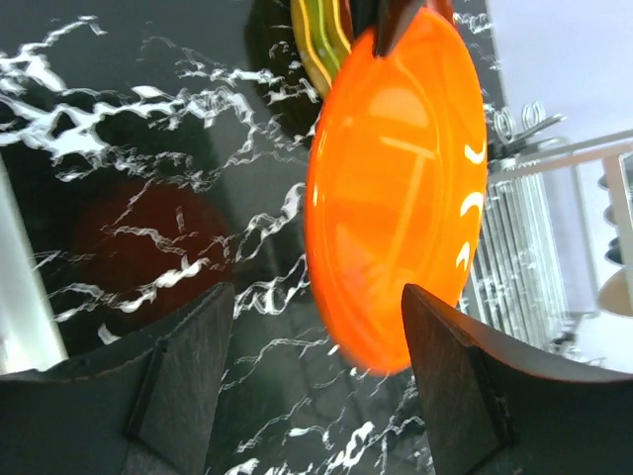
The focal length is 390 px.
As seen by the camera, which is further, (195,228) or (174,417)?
(195,228)

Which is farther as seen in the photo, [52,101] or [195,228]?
[195,228]

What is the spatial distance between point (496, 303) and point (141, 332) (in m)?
0.556

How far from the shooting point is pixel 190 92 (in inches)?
10.14

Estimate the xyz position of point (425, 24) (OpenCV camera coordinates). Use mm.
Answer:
(41, -85, 151)

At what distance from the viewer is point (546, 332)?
0.652 metres

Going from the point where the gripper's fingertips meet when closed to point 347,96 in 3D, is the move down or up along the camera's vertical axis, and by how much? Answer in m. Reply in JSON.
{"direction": "up", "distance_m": 0.068}

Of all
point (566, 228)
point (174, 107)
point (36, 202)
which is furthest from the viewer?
point (566, 228)

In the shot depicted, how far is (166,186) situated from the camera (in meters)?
0.241

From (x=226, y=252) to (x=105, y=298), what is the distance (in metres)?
0.080

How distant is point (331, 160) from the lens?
0.414 ft

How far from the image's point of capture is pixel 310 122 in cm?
33.2

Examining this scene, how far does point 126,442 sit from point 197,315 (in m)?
0.043

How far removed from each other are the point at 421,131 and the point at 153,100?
16.9cm

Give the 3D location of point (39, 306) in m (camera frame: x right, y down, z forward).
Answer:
(-0.140, 0.032, 0.191)

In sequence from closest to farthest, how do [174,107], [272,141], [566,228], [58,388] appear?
[58,388], [174,107], [272,141], [566,228]

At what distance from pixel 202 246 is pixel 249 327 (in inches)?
2.61

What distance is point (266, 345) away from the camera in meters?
0.283

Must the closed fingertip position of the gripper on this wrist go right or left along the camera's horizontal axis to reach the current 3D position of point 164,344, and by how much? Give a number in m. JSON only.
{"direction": "left", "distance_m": 0.033}

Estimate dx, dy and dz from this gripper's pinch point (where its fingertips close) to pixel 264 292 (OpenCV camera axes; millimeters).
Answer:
(-39, 18, 136)

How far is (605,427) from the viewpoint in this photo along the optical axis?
4.7 cm

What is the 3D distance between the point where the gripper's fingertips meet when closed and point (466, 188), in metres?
0.103

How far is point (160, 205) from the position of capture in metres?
0.238

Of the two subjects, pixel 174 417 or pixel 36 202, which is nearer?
pixel 174 417

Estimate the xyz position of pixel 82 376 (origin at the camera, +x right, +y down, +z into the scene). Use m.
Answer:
(-0.039, 0.022, 0.063)

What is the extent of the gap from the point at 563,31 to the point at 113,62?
64.3 cm

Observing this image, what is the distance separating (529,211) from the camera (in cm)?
67.7
